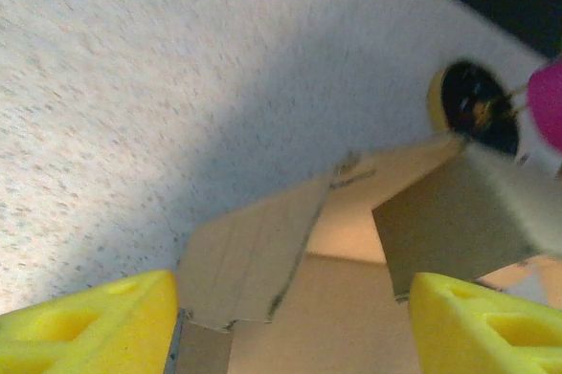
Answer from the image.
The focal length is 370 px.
How far are you from the box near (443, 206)? Measure from the fingertips. (Unit: centimeters) Roughly is fine. Spell it out.
Eight centimetres.
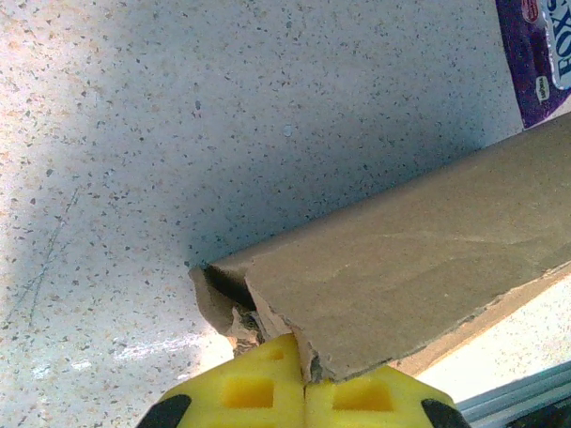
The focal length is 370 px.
How far are you from the cardboard near (399, 277)? Measure from the fingertips. (Unit: centimeters) Roughly is fine. Spell it out.
Three centimetres.
